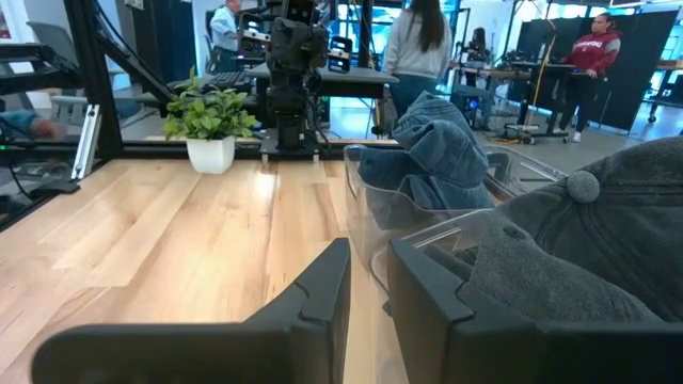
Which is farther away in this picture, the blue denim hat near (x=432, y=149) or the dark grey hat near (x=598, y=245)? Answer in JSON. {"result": "blue denim hat"}
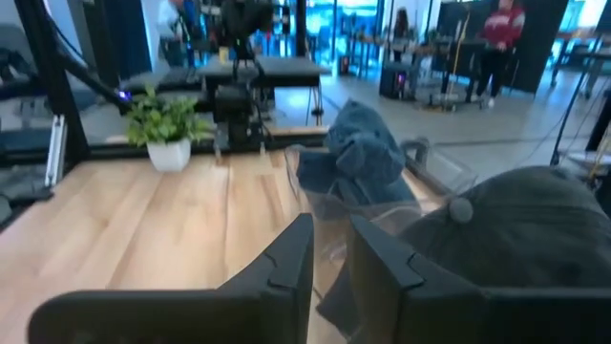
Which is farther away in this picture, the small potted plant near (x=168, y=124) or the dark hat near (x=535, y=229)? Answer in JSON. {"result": "small potted plant"}
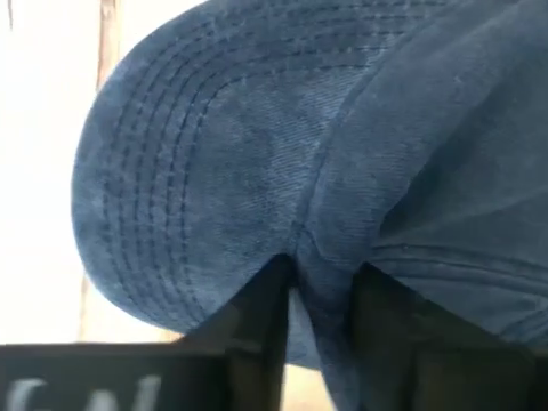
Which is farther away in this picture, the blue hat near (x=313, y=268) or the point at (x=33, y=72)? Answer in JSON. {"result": "point at (x=33, y=72)"}
